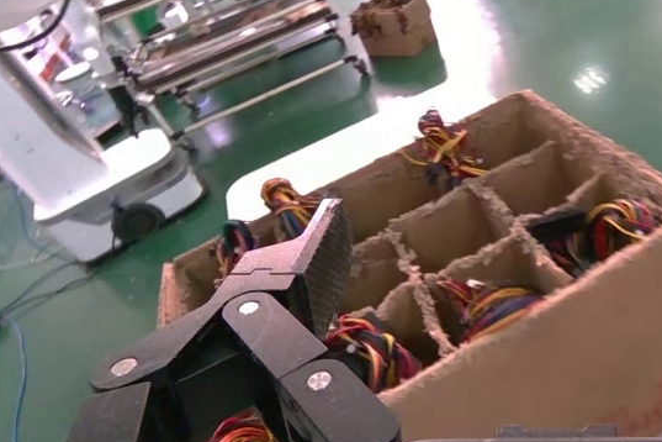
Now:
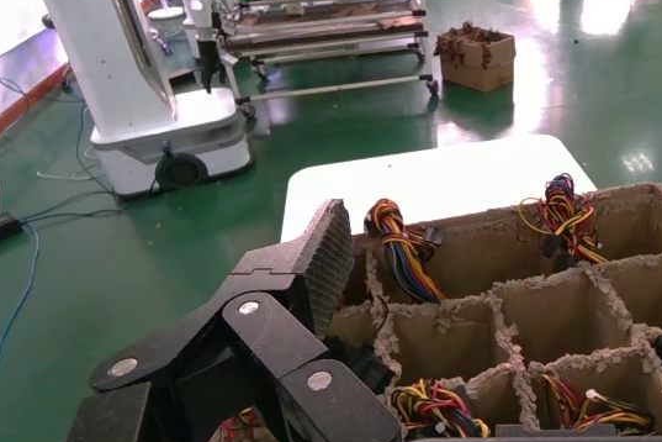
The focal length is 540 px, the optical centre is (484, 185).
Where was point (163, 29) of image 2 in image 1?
[77, 88]
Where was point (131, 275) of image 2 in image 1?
[121, 333]
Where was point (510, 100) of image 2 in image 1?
[439, 57]
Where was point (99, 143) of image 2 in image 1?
[44, 219]
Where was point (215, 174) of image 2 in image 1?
[172, 214]
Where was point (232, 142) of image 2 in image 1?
[178, 178]
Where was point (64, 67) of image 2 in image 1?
out of view
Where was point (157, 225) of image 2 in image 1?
[131, 279]
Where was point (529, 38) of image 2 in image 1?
out of view
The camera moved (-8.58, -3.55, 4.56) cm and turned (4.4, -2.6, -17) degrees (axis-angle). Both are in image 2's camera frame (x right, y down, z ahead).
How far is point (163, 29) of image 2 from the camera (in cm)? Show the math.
Same point in image 1: (77, 88)
Lens distortion: small
Without the rotation = (77, 88) rotated by (-4.4, 2.6, 17) degrees = (158, 27)
Shift in x = 158 - 163 = -5 px, too small to triangulate
Depth by eye ~ 501.4 cm
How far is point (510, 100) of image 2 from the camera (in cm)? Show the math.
Same point in image 1: (439, 57)
Lens distortion: small
Without the rotation = (439, 57) rotated by (-4.4, 2.6, 17) degrees = (496, 96)
Shift in x = 496 - 510 = -14 px
Pixels from centre = 496 - 484 = 12 px
Depth = (focal length * move right - pixels from centre * move ahead) / shift = (540 * (-8.58) - 12 * 4.56) / (-14) = (-4633.2 - 54.72) / (-14) = -4687.92 / (-14) = 334.9 cm
